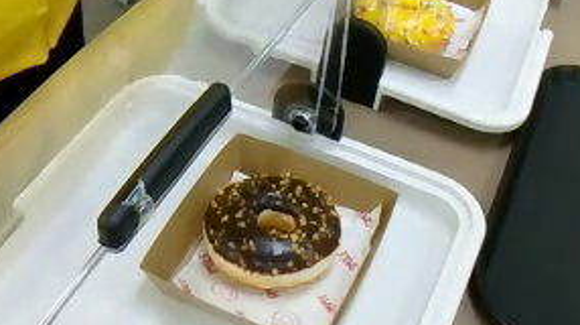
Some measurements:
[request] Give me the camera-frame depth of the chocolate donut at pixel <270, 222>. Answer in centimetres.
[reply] I'd estimate 50.0 cm.
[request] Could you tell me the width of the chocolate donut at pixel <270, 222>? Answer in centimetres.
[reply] Approximately 9.1 cm.
